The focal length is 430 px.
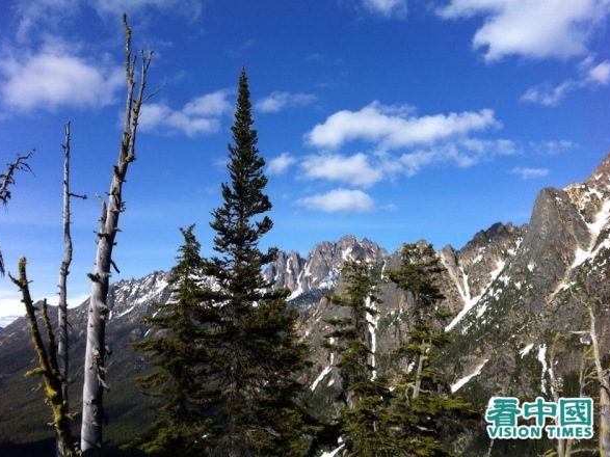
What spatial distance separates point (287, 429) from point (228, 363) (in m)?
4.14

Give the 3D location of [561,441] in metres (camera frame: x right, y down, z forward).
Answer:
(6.18, 5.15, 10.36)

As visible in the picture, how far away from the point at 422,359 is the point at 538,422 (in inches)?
360

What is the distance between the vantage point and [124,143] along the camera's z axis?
8.70m

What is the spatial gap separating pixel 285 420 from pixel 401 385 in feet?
20.5

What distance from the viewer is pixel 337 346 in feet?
78.5

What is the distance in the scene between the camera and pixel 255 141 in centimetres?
2583

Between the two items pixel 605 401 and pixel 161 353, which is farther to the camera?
pixel 161 353

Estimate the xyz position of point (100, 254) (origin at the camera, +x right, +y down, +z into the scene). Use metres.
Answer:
(-3.83, 0.50, 8.04)

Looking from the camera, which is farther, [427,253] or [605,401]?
[427,253]

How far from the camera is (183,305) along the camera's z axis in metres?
23.3

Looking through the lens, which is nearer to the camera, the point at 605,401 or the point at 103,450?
the point at 103,450

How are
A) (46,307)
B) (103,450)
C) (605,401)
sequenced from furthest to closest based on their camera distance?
(605,401) > (103,450) > (46,307)

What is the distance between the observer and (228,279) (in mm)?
21947

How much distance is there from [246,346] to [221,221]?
696cm

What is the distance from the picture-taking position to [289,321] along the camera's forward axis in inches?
835

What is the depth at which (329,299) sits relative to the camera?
25.7 meters

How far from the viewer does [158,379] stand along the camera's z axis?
22.6 metres

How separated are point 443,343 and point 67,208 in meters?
19.3

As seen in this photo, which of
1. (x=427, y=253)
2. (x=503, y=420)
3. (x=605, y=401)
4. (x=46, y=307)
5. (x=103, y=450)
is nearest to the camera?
(x=46, y=307)

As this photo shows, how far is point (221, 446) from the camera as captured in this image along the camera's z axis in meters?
19.6

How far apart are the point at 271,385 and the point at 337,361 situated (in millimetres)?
5010

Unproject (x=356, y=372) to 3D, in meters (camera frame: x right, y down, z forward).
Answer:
(2.84, 7.88, 23.53)
